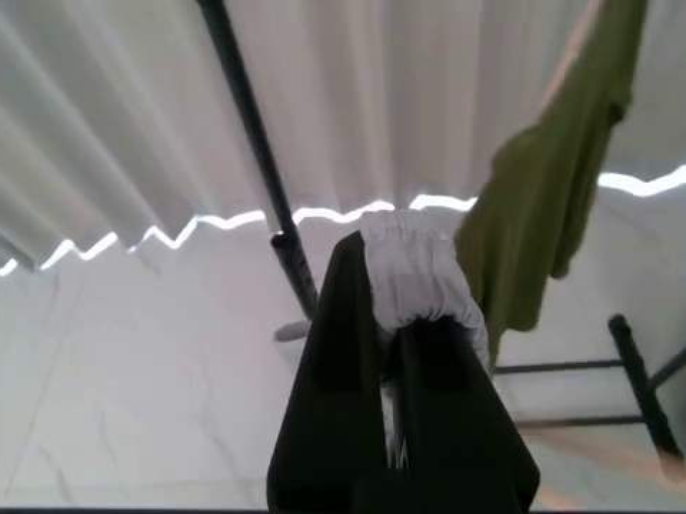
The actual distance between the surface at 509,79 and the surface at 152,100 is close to 934mm.
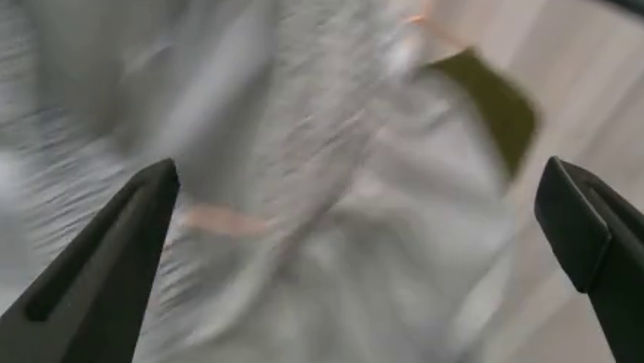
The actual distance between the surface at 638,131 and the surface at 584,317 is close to 500mm.
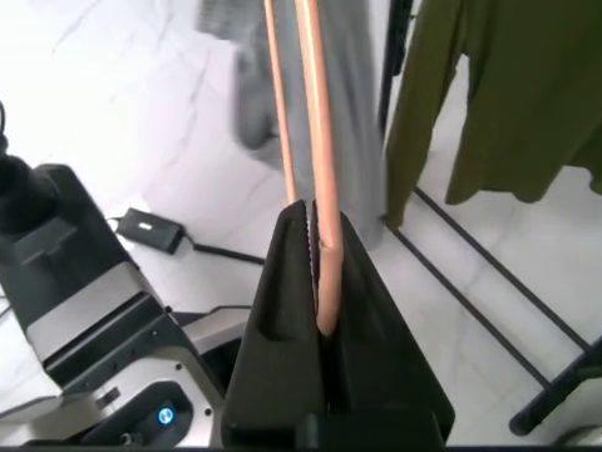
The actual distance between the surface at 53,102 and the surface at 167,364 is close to 1549mm.
